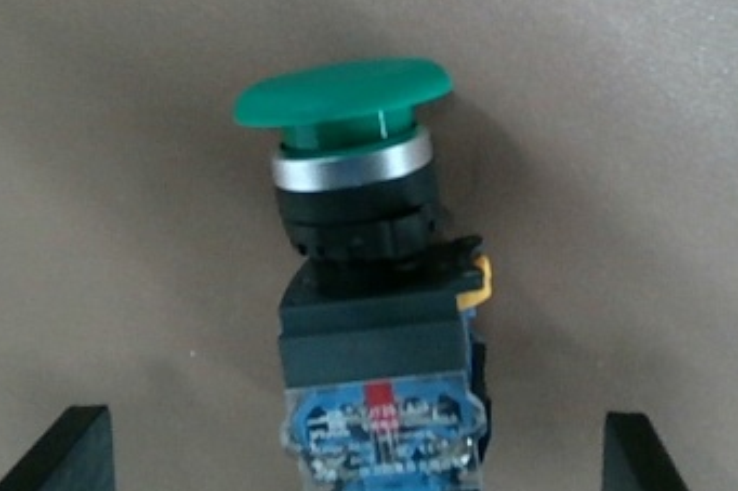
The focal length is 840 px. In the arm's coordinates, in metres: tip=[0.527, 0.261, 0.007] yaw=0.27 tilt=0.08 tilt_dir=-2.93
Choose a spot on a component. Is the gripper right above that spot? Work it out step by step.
Component: at (388, 407)
Going straight down, the gripper lands at: (365, 433)
Gap right in the image ≈ 0.007 m
Gap up in the image ≈ 0.013 m
Image right, in the arm's axes = (cos(yaw), sin(yaw)) = (cos(0.27), sin(0.27)) = (0.964, 0.267)
Image up, in the arm's axes = (-sin(yaw), cos(yaw)) = (-0.267, 0.964)
Move = gap right · image right + gap up · image up = 0.007 · (0.964, 0.267) + 0.013 · (-0.267, 0.964) = (0.003, 0.014) m
Target = tip + move = (0.527, 0.261) + (0.003, 0.014) = (0.530, 0.275) m
Distance to move = √(0.003² + 0.014²) = 0.014 m
Lined up (within 0.02 m)? 0.014 < 0.02, so yes
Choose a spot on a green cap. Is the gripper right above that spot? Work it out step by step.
Green cap: at (345, 104)
Going straight down, the gripper lands at: (365, 433)
Gap right in the image ≈ 0.001 m
Gap up in the image ≈ 0.066 m
Image right, in the arm's axes = (cos(yaw), sin(yaw)) = (cos(0.27), sin(0.27)) = (0.964, 0.267)
Image up, in the arm's axes = (-sin(yaw), cos(yaw)) = (-0.267, 0.964)
Move = gap right · image right + gap up · image up = 0.001 · (0.964, 0.267) + 0.066 · (-0.267, 0.964) = (-0.017, 0.064) m
Target = tip + move = (0.527, 0.261) + (-0.017, 0.064) = (0.510, 0.325) m
Distance to move = √((-0.017)² + 0.064²) = 0.066 m
Lined up (within 0.02 m)? 0.066 ≥ 0.02, so no
